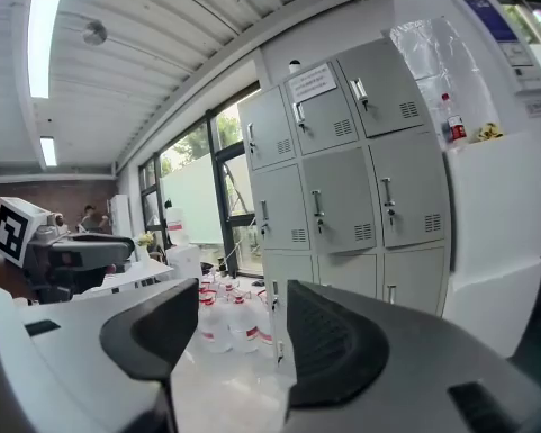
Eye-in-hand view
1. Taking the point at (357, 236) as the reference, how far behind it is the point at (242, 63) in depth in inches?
24.5
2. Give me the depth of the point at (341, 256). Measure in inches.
30.4
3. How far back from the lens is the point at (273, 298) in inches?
38.7
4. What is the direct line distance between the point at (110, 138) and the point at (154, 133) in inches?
45.0
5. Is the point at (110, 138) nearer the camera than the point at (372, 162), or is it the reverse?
point at (372, 162)
